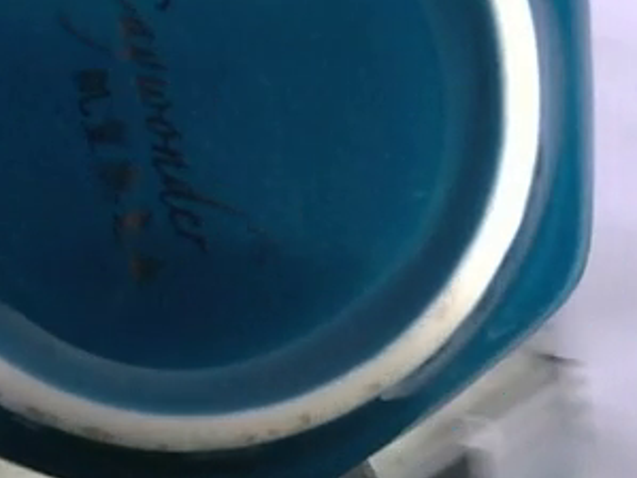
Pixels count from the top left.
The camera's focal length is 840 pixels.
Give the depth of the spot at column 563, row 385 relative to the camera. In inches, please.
33.3 in from the camera.
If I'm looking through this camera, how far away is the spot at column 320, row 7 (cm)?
Roughly 8.4 cm from the viewpoint.
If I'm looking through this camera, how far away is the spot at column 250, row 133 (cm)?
That's 8.5 cm.
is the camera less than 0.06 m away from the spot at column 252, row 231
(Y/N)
N
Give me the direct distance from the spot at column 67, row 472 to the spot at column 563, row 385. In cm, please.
About 82.0 cm.
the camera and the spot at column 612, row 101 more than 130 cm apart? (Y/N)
N
